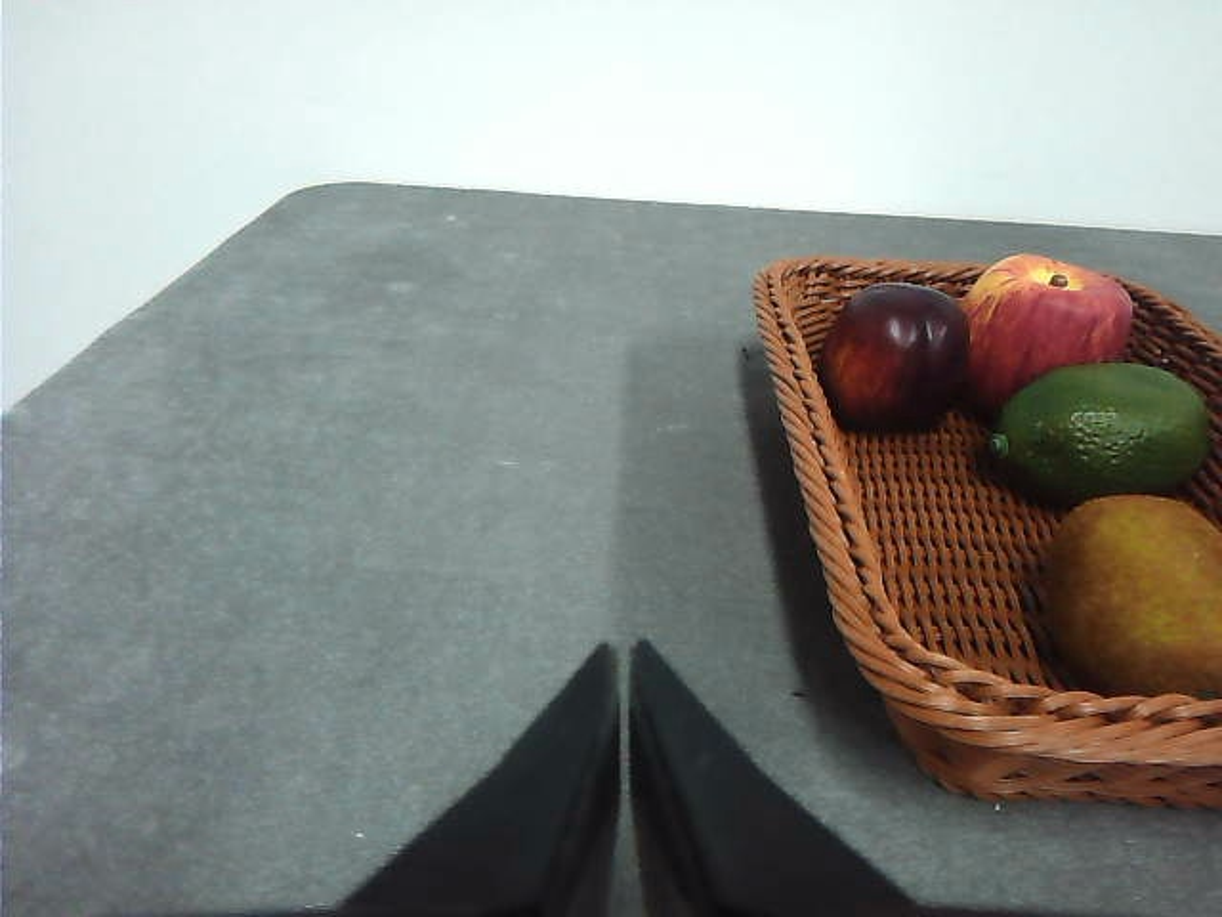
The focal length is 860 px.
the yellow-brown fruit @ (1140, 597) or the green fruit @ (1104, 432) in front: the yellow-brown fruit
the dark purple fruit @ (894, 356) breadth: 60 mm
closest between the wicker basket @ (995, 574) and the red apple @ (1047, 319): the wicker basket
